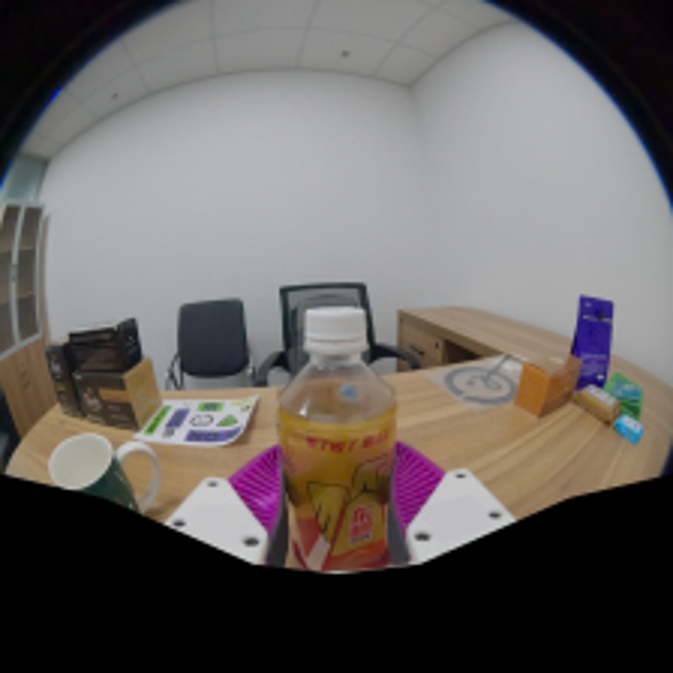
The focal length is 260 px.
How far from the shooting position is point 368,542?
3.98 inches

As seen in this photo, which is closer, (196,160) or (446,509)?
(446,509)

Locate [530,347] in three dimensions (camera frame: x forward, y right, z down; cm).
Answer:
(61.4, 56.1, 3.5)

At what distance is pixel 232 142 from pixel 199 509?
1.71 metres

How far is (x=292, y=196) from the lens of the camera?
131.6 cm

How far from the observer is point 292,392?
102mm

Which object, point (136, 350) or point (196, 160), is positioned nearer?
point (136, 350)

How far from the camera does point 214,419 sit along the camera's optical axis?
1.188ft

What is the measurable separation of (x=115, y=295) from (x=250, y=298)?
930mm

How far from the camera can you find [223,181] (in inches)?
47.14

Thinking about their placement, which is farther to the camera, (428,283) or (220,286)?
(428,283)

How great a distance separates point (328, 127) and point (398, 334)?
134.4 centimetres

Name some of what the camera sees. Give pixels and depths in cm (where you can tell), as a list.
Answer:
- clear plastic bottle (338,452)
- brown box (545,383): 28.7 cm
- tan cardboard carton (136,389): 30.8 cm
- green mug (91,467)
- long pale wooden table (482,452): 25.7 cm

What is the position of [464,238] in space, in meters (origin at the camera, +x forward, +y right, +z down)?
(1.261, 0.696, -0.531)

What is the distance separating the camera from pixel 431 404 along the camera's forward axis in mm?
385

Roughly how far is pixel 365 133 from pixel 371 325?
4.113 ft

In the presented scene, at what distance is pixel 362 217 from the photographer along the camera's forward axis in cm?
143.4

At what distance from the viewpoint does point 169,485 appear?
20.9 cm
